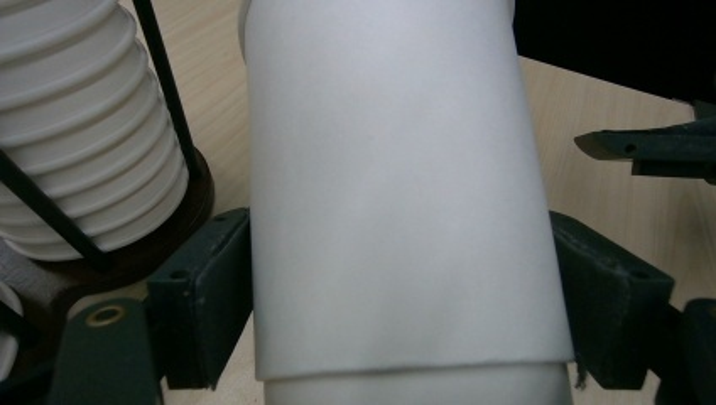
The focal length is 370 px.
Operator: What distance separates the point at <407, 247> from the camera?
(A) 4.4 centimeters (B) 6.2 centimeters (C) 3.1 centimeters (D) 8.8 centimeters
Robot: B
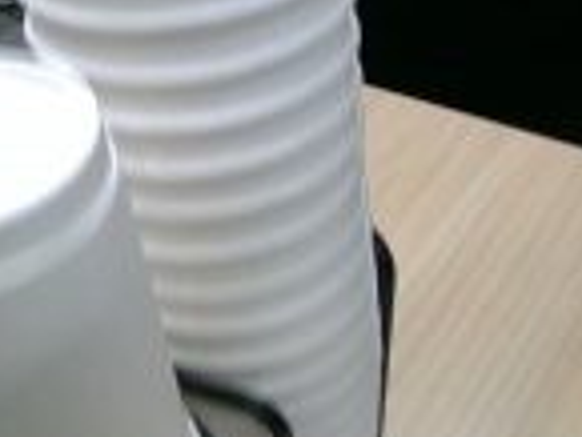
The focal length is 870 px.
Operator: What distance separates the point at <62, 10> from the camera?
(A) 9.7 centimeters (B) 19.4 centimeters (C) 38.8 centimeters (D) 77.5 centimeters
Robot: B
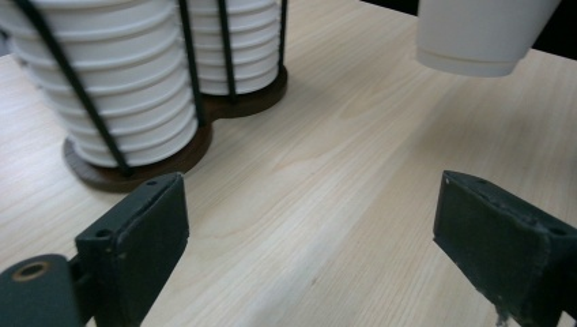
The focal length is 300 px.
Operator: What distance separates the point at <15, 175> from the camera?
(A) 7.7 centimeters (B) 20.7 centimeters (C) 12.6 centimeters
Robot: B
